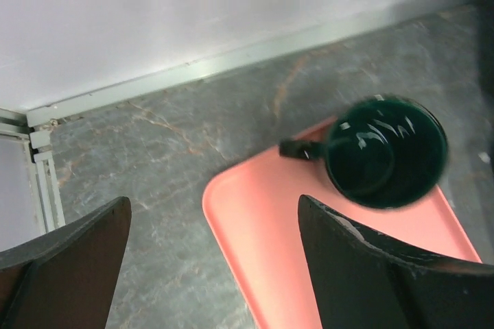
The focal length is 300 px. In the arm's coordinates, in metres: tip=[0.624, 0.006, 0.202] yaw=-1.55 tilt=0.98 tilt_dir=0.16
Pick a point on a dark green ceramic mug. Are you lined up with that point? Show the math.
Dark green ceramic mug: pixel (382, 151)
Spot straight below the gripper: (246, 195)
Offset right in the image: about 0.137 m
Offset up in the image: about 0.044 m
Image right, in the arm's axes = (cos(yaw), sin(yaw)) = (cos(-1.55), sin(-1.55)) = (0.021, -1.000)
Image up, in the arm's axes = (-sin(yaw), cos(yaw)) = (1.000, 0.021)
Move = offset right * image right + offset up * image up = 0.137 * (0.021, -1.000) + 0.044 * (1.000, 0.021) = (0.047, -0.136) m
Target = tip + move = (0.624, 0.006) + (0.047, -0.136) = (0.671, -0.130) m
Length of the move = sqrt(0.047^2 + (-0.136)^2) = 0.144 m
Lined up (within 0.02 m)? 0.144 >= 0.02, so no
